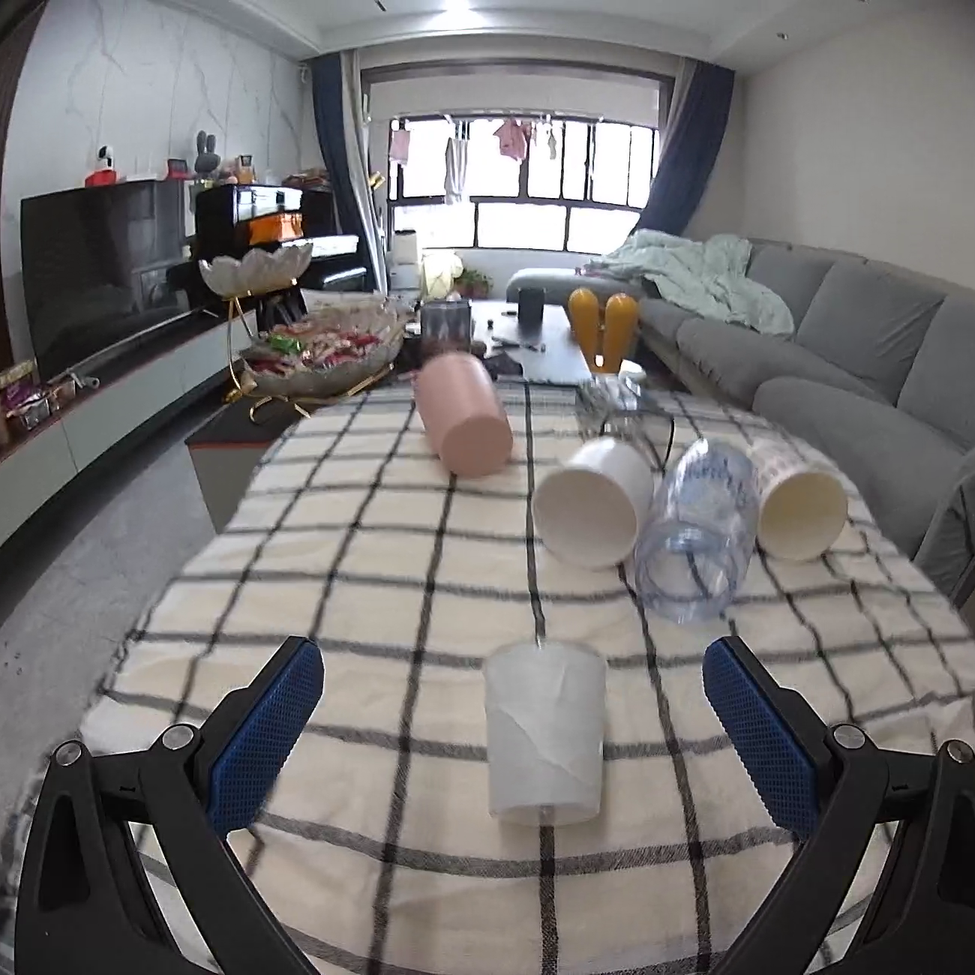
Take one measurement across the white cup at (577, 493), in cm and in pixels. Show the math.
True span ≈ 6.4 cm
Opposite edges: (542, 479), (643, 521)
Span in pixels = √((643 - 542)² + (521 - 479)²) = 109 px
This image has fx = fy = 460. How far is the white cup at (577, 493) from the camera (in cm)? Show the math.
Depth = focal length × true span / span in pixels = 460 × 6.4 / 109 = 27.0 cm
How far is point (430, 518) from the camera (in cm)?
31.8
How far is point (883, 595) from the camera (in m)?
0.254
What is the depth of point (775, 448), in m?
0.328
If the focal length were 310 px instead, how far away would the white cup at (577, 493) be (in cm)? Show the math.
Depth = focal length × true span / span in pixels = 310 × 6.4 / 109 = 18.2 cm
